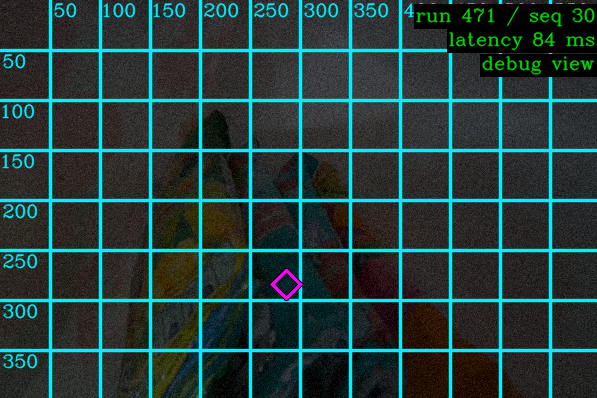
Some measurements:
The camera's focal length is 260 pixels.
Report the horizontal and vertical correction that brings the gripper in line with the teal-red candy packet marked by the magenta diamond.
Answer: Right: 0.009 m, up: 0.030 m.
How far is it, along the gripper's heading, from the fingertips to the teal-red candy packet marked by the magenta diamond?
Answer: 0.014 m.
